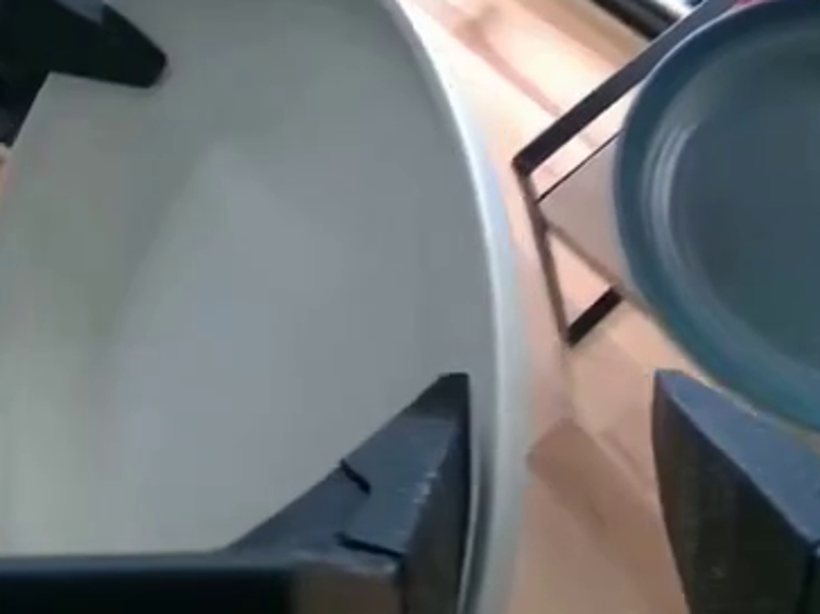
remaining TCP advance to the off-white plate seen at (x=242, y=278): 0.07 m
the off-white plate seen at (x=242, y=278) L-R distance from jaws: left 0.07 m
